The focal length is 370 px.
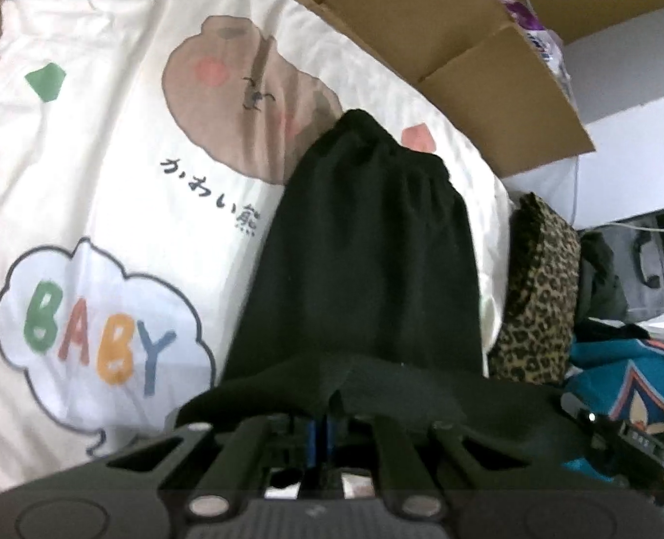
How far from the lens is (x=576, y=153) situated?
1.782 ft

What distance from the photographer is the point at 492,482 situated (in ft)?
0.193

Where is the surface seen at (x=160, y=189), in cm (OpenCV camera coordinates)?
(-12.8, -6.4, 24.7)

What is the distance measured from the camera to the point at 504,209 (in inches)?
21.88

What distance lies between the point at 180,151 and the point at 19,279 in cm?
15.9

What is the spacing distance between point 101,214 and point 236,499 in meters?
0.230

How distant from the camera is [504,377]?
1.468 ft

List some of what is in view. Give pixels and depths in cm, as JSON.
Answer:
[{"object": "black garment", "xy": [368, 273], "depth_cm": 33.2}, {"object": "white bedsheet", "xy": [114, 176], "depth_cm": 22.6}]

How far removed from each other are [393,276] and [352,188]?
93 millimetres

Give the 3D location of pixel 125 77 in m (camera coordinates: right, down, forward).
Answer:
(-0.176, -0.176, 0.246)

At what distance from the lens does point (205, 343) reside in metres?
0.238

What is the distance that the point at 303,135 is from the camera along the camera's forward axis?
1.125ft

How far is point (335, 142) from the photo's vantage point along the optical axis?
13.24 inches

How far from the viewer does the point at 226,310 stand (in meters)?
0.253

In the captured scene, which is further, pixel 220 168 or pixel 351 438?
pixel 220 168

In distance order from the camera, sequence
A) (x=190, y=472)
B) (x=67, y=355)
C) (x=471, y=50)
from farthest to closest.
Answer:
1. (x=471, y=50)
2. (x=67, y=355)
3. (x=190, y=472)

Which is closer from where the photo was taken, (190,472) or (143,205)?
(190,472)

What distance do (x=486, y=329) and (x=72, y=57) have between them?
56.3cm
